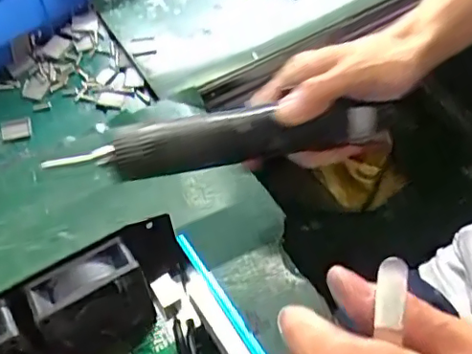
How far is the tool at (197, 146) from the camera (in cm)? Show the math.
Edges: (41, 167), (396, 111)
Physical span parallel to the image plane: about 23.1 cm
Span in pixels = sqrt((396 - 41)^2 + (167 - 111)^2) = 359 px
Focal length: about 540 px
Depth = focal length * physical span / span in pixels = 540 * 23.1 / 359 = 34.7 cm
